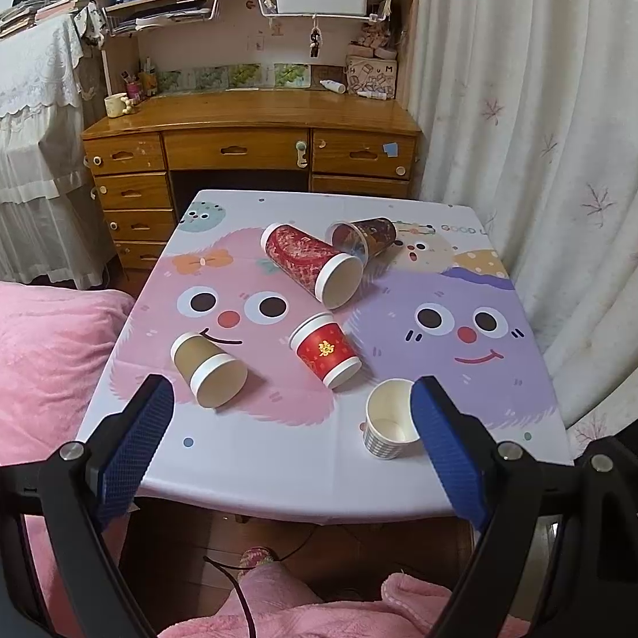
If the large red patterned cup at pixel (330, 274) and the tan cup at pixel (214, 375) were packed into a tray keeping their left-to-right order from the photo, which end would the tan cup at pixel (214, 375) go in, right or left? left
If you trim the photo inward from its right edge, which gets cut off first, the tan cup at pixel (214, 375) or the large red patterned cup at pixel (330, 274)? the large red patterned cup
